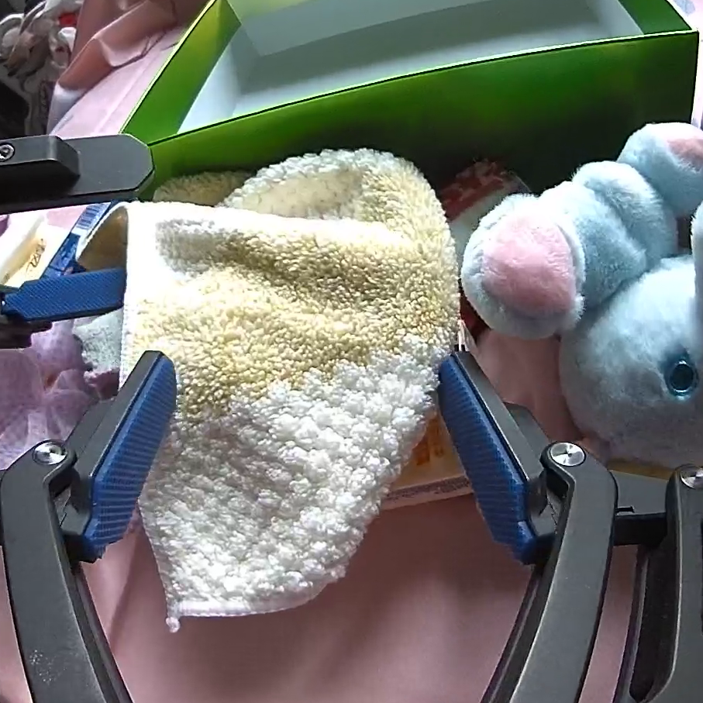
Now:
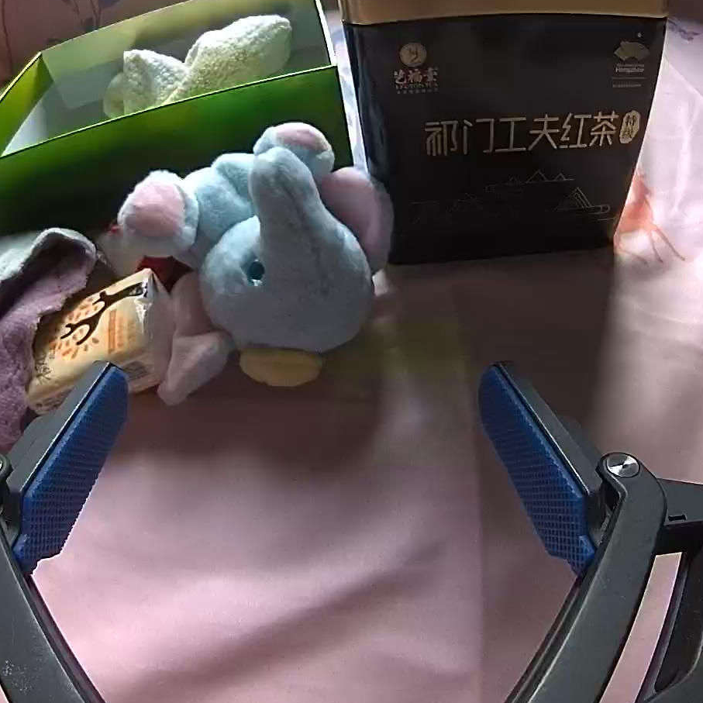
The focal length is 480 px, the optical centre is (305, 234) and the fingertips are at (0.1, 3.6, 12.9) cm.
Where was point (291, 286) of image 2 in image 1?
out of view
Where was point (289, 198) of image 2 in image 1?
out of view
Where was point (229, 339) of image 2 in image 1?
[603, 450]
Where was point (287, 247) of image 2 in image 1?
out of view
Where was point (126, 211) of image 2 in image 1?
[485, 269]
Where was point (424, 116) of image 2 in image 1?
out of view
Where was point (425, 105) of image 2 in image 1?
out of view
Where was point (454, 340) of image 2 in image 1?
out of view
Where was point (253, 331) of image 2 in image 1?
[649, 449]
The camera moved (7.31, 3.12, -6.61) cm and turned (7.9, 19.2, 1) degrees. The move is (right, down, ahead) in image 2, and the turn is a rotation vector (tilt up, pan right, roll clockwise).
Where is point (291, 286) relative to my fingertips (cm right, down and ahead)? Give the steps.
In image 1: out of view, so can't triangulate
Depth by eye ≈ 15.8 cm
Right of the camera = (x - centre x) × depth / focal length = (291 - 305) × 15.8 / 480 = -0.5 cm
Down from the camera = (y - centre y) × depth / focal length = (286 - 234) × 15.8 / 480 = 1.7 cm
From the fingertips = (right, down, depth) - fingertips = (-0.5, 1.7, 15.8) - (0.1, 3.6, 12.9) = (-0.6, -1.9, 2.9) cm
Would closing now pinch that exact spot? no
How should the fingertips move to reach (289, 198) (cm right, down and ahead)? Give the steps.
In image 1: out of view, so can't triangulate
Depth by eye ≈ 15.4 cm
Right of the camera = (x - centre x) × depth / focal length = (289 - 305) × 15.4 / 480 = -0.5 cm
Down from the camera = (y - centre y) × depth / focal length = (198 - 234) × 15.4 / 480 = -1.2 cm
From the fingertips = (right, down, depth) - fingertips = (-0.5, -1.2, 15.4) - (0.1, 3.6, 12.9) = (-0.6, -4.8, 2.5) cm
Would closing now pinch that exact spot? no
